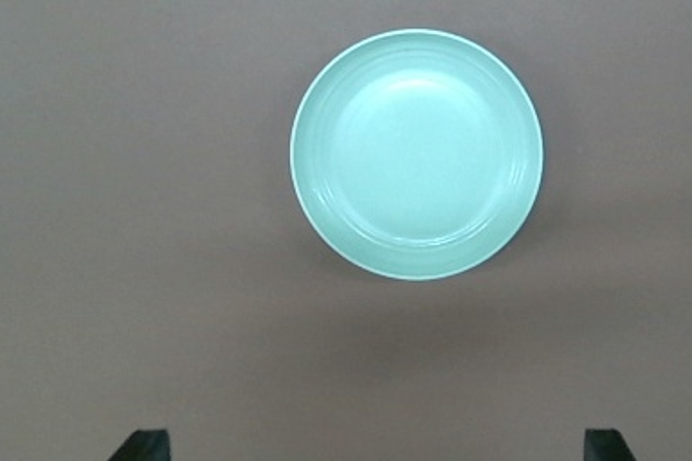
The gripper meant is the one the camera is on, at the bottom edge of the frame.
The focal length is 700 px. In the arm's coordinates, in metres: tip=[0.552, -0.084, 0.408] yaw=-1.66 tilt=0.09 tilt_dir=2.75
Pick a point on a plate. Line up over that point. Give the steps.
Plate: pixel (415, 141)
Where the gripper would land: (424, 169)
Error right in the image ~ -0.007 m
Error up in the image ~ 0.023 m
Image right, in the arm's axes = (cos(yaw), sin(yaw)) = (cos(-1.66), sin(-1.66)) = (-0.089, -0.996)
Image up, in the arm's axes = (-sin(yaw), cos(yaw)) = (0.996, -0.089)
Move = error right * image right + error up * image up = -0.007 * (-0.089, -0.996) + 0.023 * (0.996, -0.089) = (0.024, 0.005) m
Target = tip + move = (0.552, -0.084) + (0.024, 0.005) = (0.576, -0.079) m
Length of the move = sqrt(0.024**2 + 0.005**2) = 0.025 m
Lined up before the move (within 0.02 m)? 0.025 >= 0.02, so no
